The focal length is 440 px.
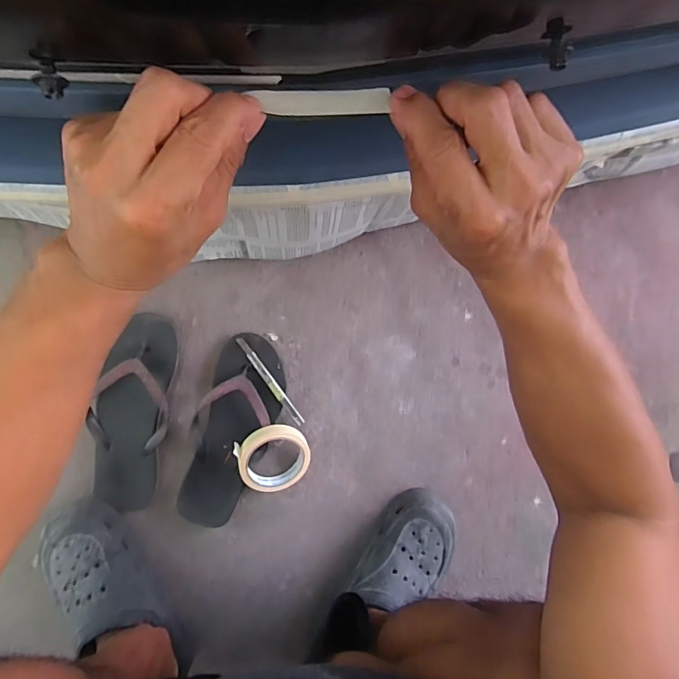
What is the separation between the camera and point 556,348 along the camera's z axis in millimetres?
302

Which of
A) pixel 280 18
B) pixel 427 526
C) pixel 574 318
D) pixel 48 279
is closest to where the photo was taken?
pixel 280 18

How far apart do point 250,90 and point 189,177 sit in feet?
0.232

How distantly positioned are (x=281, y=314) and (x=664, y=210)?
1.980 ft

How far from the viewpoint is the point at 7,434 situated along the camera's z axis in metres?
0.236

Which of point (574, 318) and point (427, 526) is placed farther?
point (427, 526)

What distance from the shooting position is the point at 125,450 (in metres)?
0.596

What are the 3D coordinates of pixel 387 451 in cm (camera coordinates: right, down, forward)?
(7.1, 16.5, 65.2)

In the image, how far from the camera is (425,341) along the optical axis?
65.1 cm

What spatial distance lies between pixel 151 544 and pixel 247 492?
0.486 feet

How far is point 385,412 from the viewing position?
65.0 centimetres

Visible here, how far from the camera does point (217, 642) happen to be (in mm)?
632

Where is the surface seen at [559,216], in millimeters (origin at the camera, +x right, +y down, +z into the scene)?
(331, -186, 665)

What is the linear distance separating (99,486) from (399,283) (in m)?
0.499

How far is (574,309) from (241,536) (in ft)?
1.779

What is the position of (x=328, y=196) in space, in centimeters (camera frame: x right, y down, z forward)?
(-1.1, -14.0, 43.1)

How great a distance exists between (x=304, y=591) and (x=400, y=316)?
0.434 meters

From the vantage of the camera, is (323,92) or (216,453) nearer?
(323,92)

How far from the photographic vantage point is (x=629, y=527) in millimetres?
292

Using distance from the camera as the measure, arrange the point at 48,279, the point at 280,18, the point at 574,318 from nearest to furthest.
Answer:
the point at 280,18
the point at 48,279
the point at 574,318

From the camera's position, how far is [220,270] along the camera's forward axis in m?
0.612

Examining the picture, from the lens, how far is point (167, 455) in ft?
2.014

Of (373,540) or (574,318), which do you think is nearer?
(574,318)
